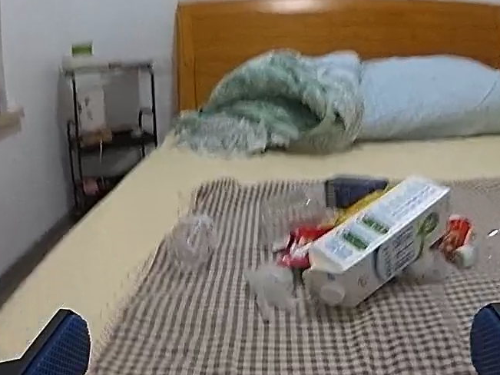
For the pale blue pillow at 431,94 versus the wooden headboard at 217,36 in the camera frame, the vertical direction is down.
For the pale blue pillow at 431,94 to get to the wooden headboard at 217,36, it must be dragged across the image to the left.
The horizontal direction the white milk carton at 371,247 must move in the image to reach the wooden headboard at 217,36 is left.
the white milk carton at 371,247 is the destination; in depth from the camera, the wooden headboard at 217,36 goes closer
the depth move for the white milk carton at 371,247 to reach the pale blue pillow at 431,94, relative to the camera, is farther
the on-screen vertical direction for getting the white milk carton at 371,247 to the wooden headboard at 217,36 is up
